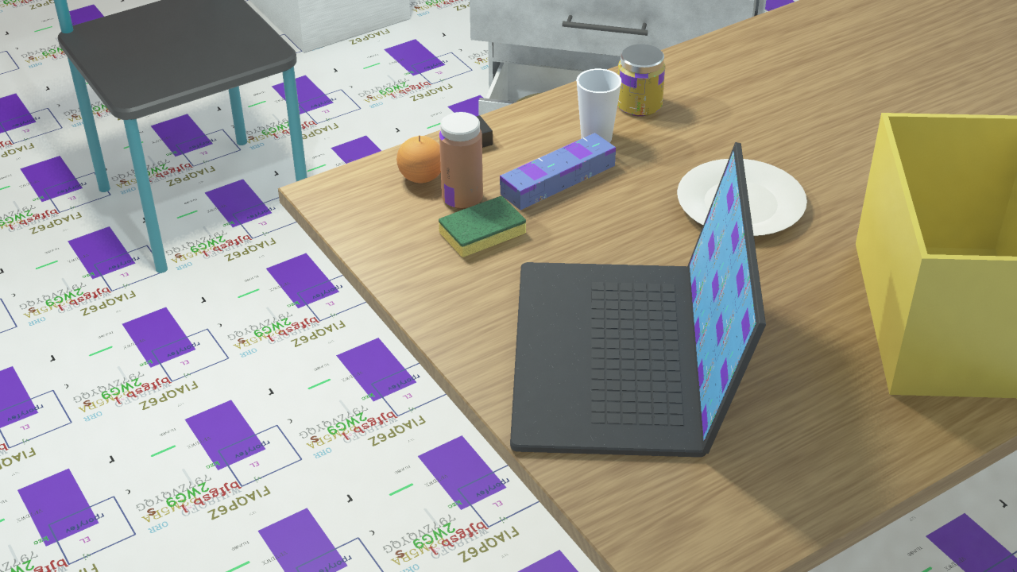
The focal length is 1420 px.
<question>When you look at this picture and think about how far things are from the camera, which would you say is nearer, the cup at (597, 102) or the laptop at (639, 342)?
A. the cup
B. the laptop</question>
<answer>B</answer>
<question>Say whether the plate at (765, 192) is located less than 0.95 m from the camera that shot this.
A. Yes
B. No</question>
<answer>B</answer>
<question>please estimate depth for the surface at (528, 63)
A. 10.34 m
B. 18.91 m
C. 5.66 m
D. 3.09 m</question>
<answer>D</answer>
